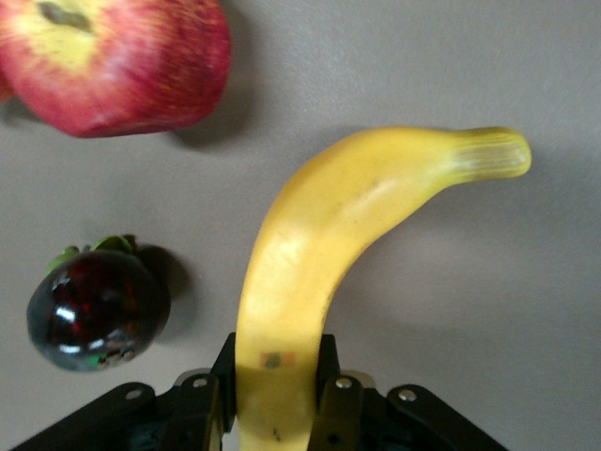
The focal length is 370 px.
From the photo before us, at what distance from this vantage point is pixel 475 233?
0.155m

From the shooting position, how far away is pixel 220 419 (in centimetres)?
11.3

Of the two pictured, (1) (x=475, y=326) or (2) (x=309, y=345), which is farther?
(1) (x=475, y=326)

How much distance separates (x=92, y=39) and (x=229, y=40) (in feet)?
0.165

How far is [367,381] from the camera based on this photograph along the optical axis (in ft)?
0.434

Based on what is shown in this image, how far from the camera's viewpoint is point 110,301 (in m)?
0.162

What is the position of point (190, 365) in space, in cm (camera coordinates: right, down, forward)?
(-6.7, 8.0, 21.4)

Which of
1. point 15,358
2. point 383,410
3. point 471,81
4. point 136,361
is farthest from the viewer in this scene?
point 15,358

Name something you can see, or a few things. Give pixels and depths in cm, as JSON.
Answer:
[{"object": "dark shiny plum", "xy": [97, 310], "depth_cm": 16.0}, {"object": "curved yellow banana", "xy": [310, 282], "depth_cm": 12.5}]

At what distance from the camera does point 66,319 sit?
159mm

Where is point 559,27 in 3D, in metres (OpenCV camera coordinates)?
(0.091, -0.072, 0.129)

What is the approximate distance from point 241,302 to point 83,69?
90 mm

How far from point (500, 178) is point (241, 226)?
118mm

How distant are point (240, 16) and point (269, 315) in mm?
124

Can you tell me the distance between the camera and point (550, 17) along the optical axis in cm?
12.9

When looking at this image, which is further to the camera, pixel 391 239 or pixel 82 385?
pixel 82 385

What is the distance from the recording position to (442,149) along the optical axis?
125 mm

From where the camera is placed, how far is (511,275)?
156mm
